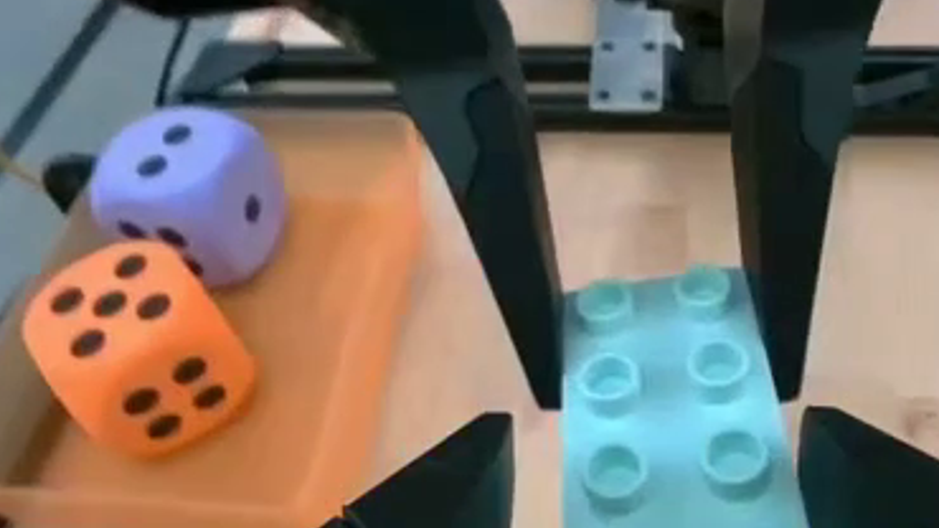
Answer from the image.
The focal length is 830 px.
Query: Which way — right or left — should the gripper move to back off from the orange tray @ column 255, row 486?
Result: right
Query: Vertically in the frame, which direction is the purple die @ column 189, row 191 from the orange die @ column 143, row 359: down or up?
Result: up
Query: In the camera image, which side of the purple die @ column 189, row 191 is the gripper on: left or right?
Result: right
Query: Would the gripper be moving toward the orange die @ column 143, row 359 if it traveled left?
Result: yep
